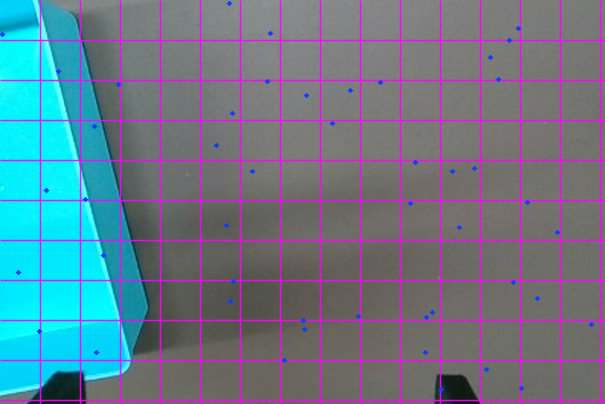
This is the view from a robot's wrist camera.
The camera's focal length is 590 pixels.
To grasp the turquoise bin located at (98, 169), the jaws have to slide left.
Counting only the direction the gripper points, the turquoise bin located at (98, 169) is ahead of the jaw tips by 344mm.
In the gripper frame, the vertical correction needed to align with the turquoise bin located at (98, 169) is 24mm up.
